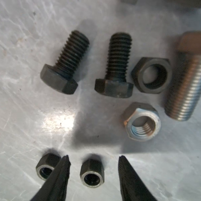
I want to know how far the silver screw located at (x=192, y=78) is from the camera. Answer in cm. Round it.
The silver screw located at (x=192, y=78) is at a depth of 7 cm.

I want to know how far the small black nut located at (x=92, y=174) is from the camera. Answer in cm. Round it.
The small black nut located at (x=92, y=174) is at a depth of 11 cm.

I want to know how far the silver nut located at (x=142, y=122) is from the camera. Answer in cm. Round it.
The silver nut located at (x=142, y=122) is at a depth of 9 cm.

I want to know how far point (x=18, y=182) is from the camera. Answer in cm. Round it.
Point (x=18, y=182) is at a depth of 13 cm.

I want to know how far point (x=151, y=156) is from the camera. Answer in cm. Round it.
Point (x=151, y=156) is at a depth of 11 cm.

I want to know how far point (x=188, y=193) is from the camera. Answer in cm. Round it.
Point (x=188, y=193) is at a depth of 12 cm.

